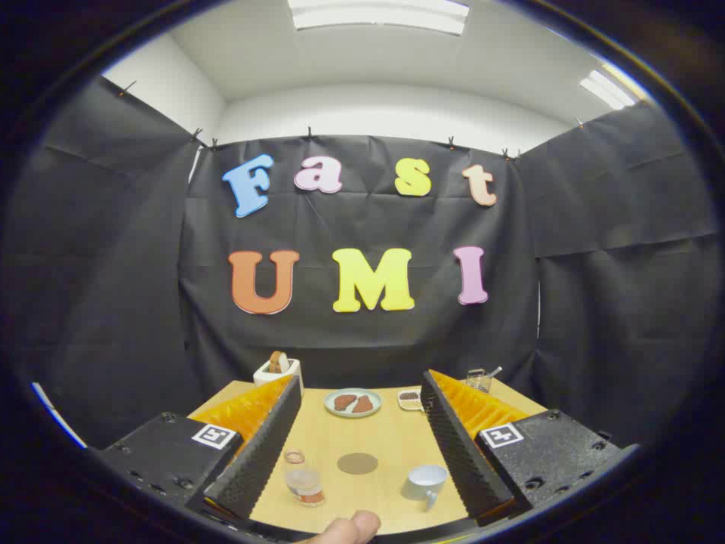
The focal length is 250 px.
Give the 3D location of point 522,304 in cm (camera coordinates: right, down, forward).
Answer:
(83.2, 18.1, 108.0)

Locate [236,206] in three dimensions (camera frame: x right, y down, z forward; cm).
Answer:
(-60.2, -36.6, 104.6)

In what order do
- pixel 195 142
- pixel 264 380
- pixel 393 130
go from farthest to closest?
pixel 393 130, pixel 195 142, pixel 264 380

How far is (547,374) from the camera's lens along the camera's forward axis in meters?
0.92

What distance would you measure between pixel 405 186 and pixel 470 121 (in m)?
0.97

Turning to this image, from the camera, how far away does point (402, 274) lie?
3.481ft

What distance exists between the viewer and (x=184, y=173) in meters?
0.91

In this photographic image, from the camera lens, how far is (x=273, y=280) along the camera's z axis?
1.00 meters

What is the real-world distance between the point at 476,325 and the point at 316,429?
858 mm

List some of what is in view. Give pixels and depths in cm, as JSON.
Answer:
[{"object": "wooden bench", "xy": [392, 439], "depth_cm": 51.6}]

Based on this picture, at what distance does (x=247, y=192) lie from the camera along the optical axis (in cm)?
106.1

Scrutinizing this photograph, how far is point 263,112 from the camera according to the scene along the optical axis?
1.22 meters

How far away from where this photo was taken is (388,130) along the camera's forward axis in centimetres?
125.5

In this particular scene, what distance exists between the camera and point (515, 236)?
1.15m

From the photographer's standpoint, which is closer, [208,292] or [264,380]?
[264,380]

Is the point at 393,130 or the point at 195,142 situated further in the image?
the point at 393,130

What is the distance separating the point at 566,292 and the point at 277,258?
1.39 metres

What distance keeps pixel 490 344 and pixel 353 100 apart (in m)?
1.89
